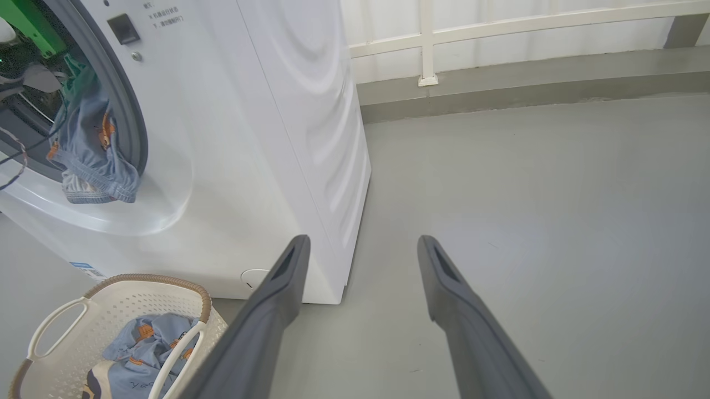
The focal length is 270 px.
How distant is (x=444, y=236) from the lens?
1.738 feet

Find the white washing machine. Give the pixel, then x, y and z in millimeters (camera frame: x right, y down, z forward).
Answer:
(267,138), at (-82, -57, 258)

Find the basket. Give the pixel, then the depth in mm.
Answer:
(138, 280), 448 mm

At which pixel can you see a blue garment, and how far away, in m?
[94,160], 0.301 m

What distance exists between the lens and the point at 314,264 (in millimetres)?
371

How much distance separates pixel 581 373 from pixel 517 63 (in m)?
0.96

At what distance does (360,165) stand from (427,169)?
19.9 centimetres

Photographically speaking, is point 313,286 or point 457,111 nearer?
point 313,286

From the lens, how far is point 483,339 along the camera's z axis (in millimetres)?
61

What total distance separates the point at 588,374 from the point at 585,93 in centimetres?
79.9

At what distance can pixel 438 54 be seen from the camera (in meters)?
0.94

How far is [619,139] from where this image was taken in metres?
0.63

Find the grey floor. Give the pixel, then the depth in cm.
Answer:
[527, 194], 56.4 cm

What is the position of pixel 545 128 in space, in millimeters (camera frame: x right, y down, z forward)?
(516, -187, 719)

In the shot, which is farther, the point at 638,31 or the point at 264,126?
the point at 638,31

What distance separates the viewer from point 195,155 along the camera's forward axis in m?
0.27

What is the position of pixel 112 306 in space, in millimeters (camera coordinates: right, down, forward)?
(-423, 190, 460)

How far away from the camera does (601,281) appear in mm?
403

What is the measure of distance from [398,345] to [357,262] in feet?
0.56

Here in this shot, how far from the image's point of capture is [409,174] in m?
0.70

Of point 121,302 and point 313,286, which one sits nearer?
point 313,286
